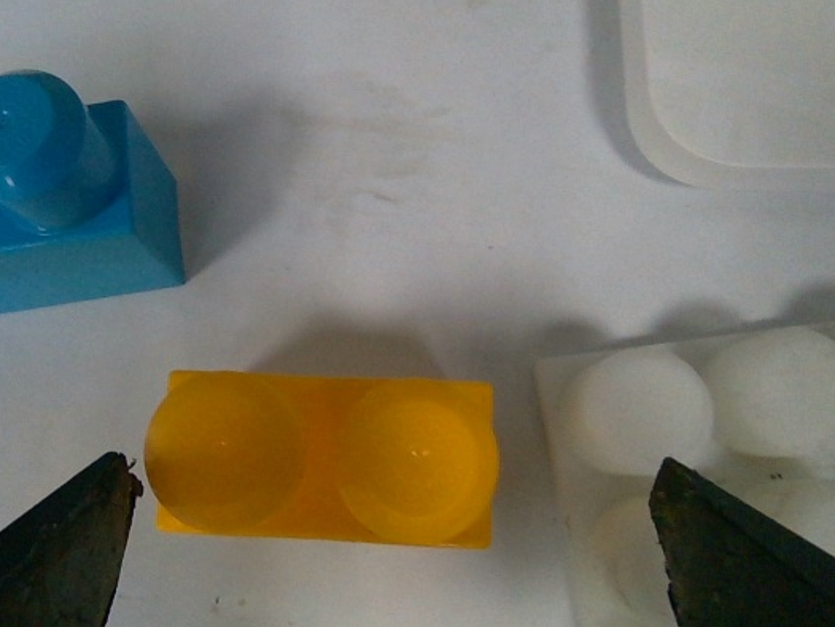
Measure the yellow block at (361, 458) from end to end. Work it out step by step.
Physical size ≈ 5.8 cm
Opposite edges: (145, 447), (497, 466)
Size in pixels = √((497 − 145)² + (466 − 447)²) = 353 px
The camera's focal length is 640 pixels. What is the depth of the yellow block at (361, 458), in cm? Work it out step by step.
Depth = focal length × physical size / size in pixels = 640 × 5.8 / 353 = 10.5 cm
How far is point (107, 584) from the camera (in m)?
0.092
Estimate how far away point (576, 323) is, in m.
0.167
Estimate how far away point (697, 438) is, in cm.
13.5
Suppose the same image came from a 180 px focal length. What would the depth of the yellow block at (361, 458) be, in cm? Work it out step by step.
Depth = focal length × physical size / size in pixels = 180 × 5.8 / 353 = 3.0 cm
